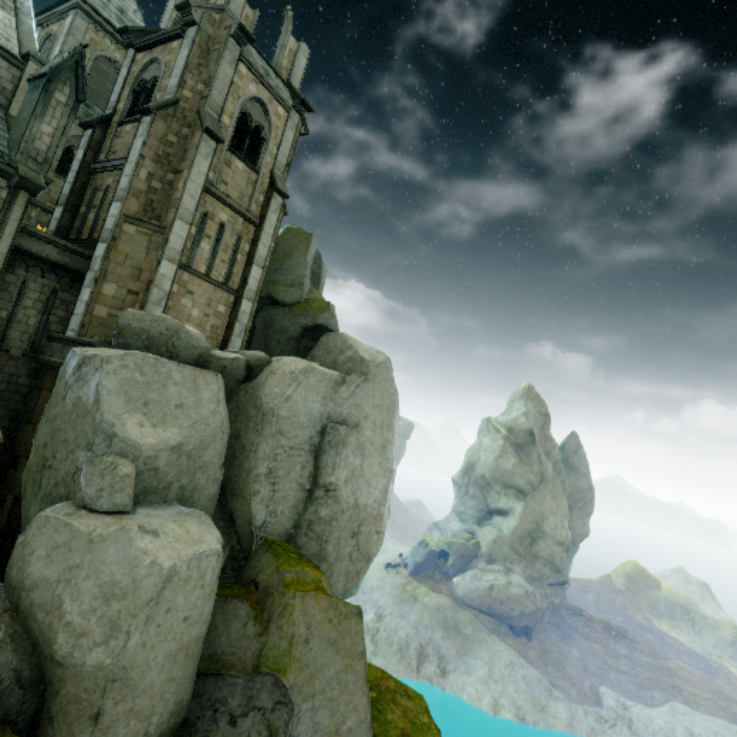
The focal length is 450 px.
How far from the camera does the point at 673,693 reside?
44.4 metres

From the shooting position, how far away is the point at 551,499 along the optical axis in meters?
59.1

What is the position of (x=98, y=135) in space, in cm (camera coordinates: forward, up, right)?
(1979, 1006, -1157)

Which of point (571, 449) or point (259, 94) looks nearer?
point (259, 94)

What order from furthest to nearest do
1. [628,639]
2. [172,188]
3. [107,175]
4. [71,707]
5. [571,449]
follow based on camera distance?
[571,449]
[628,639]
[107,175]
[172,188]
[71,707]

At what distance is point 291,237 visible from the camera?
25.9 meters

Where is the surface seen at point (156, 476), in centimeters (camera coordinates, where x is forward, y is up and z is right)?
(1349, -309, -607)

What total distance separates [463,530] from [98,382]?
174 feet

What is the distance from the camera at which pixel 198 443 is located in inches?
572

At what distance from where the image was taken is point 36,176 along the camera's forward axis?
15.1 m

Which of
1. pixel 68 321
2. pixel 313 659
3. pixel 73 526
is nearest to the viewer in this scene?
pixel 73 526

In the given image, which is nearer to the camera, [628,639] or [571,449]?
[628,639]

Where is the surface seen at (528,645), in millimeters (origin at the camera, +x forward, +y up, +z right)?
(47033, -28453, 16630)

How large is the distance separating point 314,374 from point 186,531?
24.3 ft

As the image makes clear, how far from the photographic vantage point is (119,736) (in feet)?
34.8

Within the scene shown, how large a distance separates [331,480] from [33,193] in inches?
555

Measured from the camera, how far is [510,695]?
42164 millimetres

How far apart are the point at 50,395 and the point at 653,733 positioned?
177ft

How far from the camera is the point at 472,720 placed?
130 ft

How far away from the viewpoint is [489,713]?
1594 inches

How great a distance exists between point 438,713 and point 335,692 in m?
33.5

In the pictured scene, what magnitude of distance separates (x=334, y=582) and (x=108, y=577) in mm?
9139

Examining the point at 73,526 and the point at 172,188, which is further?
the point at 172,188
